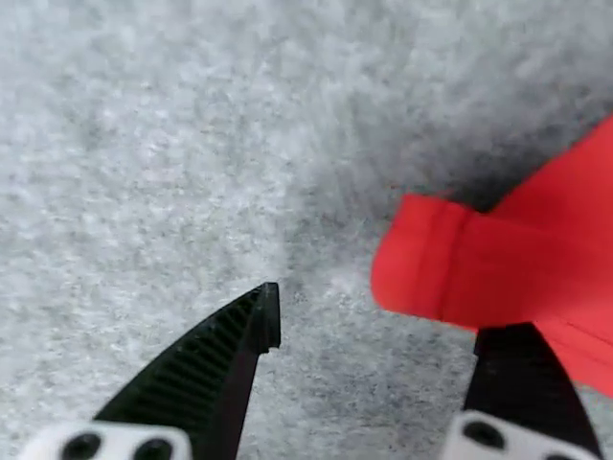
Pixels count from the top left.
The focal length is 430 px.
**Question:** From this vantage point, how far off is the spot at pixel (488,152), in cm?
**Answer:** 10.8 cm

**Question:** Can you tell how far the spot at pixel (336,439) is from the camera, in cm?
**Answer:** 16.9 cm

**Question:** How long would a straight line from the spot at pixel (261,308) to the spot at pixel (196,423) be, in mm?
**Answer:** 43 mm

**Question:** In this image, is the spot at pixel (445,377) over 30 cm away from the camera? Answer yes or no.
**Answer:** no

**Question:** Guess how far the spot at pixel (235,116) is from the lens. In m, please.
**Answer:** 0.106 m

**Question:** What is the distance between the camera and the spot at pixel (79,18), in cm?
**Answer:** 9.6 cm

